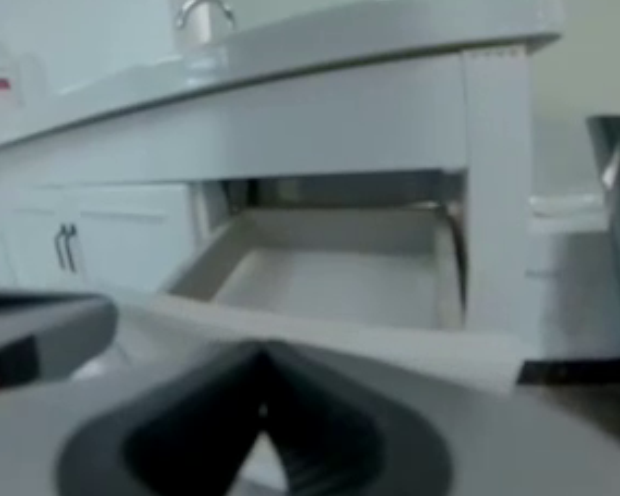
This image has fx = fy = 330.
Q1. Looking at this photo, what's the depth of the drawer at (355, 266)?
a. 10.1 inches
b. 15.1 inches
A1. b

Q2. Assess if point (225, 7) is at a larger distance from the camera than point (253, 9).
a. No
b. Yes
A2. a

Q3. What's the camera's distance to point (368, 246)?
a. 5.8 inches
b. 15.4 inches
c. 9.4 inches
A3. b

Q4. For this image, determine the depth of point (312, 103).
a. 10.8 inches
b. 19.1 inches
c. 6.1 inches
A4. a

